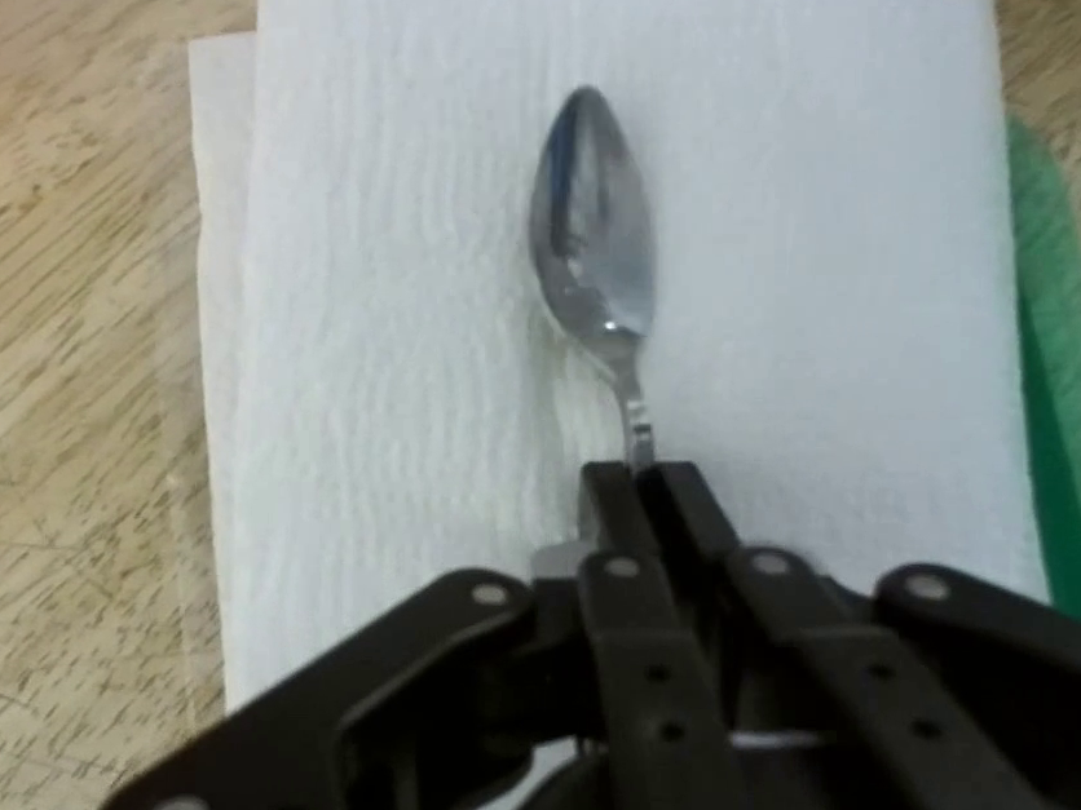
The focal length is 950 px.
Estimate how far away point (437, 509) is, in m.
0.171
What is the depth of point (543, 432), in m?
0.174
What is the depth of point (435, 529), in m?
0.171
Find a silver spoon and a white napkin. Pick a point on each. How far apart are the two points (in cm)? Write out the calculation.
Silver spoon: pixel (587, 220), depth ≈ 17.2 cm
White napkin: pixel (794, 65), depth ≈ 18.8 cm
Offset in the image plane ≈ 5.5 cm
Depth offset = 18.8 − 17.2 = 1.6 cm
Distance = √(offset in the image plane² + depth offset²) = √(5.5² + 1.6²) = 5.7 cm
